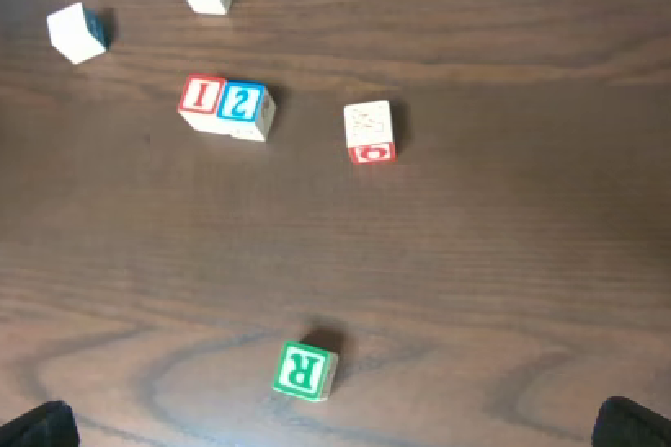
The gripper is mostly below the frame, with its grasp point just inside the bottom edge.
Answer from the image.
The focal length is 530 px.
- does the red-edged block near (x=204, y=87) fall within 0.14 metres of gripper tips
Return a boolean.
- False
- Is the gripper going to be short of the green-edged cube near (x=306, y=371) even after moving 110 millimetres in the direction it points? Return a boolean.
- True
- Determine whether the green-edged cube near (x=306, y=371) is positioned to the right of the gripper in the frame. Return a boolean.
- False
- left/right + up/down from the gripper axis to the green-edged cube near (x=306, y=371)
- Left: 0.014 metres, then down: 0.125 metres
